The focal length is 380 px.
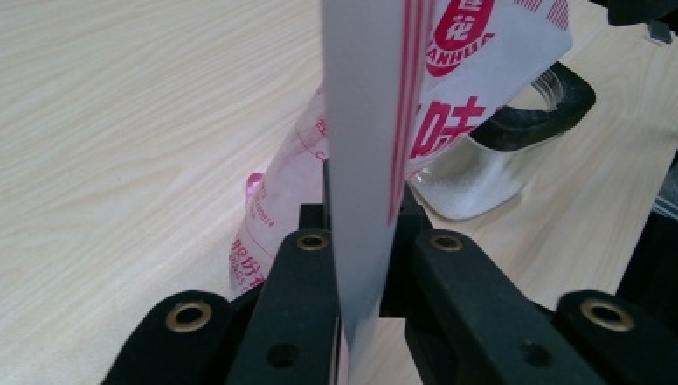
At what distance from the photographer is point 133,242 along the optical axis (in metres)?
0.204

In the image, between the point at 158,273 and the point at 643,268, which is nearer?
the point at 158,273

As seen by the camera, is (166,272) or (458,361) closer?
(458,361)

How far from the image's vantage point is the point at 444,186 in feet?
0.717

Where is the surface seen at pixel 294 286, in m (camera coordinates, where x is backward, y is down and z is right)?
(-0.065, 0.016, -0.008)

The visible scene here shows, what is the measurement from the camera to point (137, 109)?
0.264 metres

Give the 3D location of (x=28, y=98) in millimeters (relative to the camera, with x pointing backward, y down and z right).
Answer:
(-258, -66, -217)

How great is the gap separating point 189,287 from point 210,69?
18.5 centimetres

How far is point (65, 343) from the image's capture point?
0.170 meters

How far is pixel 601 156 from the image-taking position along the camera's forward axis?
0.958ft

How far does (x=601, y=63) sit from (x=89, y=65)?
465 mm

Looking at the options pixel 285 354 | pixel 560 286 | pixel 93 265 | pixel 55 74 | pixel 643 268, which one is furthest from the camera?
pixel 643 268

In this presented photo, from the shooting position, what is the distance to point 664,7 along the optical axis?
0.349 ft

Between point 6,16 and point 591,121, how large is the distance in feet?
1.645

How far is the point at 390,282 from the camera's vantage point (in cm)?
8.2

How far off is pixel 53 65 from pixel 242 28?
0.500ft

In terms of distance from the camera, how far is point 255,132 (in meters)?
0.265

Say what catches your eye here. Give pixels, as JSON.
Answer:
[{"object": "bag", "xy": [449, 55]}]
